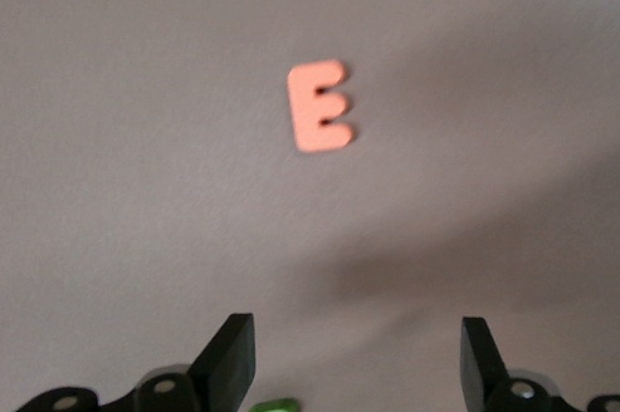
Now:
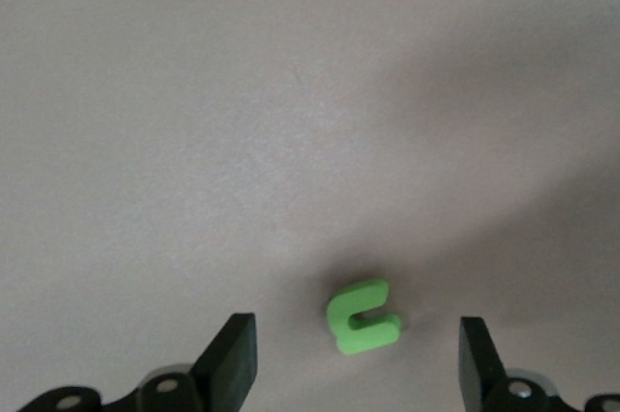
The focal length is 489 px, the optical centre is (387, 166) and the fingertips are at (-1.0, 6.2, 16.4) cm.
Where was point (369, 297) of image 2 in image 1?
out of view
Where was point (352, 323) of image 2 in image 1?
out of view
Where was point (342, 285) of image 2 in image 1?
[255, 403]
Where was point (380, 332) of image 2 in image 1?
out of view
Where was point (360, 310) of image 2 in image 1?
out of view
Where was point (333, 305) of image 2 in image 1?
out of view
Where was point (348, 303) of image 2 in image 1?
out of view
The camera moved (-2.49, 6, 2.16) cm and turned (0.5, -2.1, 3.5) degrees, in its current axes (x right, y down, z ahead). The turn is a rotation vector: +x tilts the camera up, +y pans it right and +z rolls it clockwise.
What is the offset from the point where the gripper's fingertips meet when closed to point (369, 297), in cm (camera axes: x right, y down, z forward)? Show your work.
In image 1: out of view, so can't triangulate
Depth ~ 17.6 cm
Right of the camera = (x - centre x) * depth / focal length = (369 - 387) * 17.6 / 489 = -0.6 cm
Down from the camera = (y - centre y) * depth / focal length = (297 - 166) * 17.6 / 489 = 4.7 cm
Offset = (right, down, depth) - fingertips = (-0.6, 4.7, 17.6) - (-1.0, 6.2, 16.4) = (0.4, -1.5, 1.2) cm
If I closed now, would that point be between the fingertips? maybe
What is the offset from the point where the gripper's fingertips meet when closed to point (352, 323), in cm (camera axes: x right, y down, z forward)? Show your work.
In image 1: out of view, so can't triangulate
Depth ~ 18.1 cm
Right of the camera = (x - centre x) * depth / focal length = (352 - 387) * 18.1 / 489 = -1.3 cm
Down from the camera = (y - centre y) * depth / focal length = (323 - 166) * 18.1 / 489 = 5.8 cm
Offset = (right, down, depth) - fingertips = (-1.3, 5.8, 18.1) - (-1.0, 6.2, 16.4) = (-0.3, -0.4, 1.7) cm
If I closed now, would that point be between the fingertips? no
